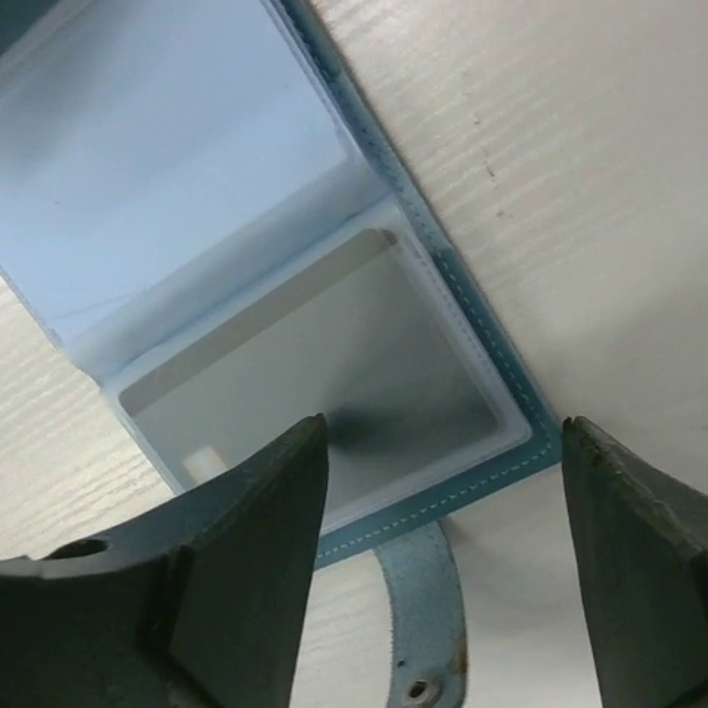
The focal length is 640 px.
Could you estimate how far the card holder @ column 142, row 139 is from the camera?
140 millimetres
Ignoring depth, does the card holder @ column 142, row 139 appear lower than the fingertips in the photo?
no
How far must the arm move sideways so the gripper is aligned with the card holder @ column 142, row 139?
66 millimetres left
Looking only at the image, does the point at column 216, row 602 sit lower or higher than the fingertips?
lower
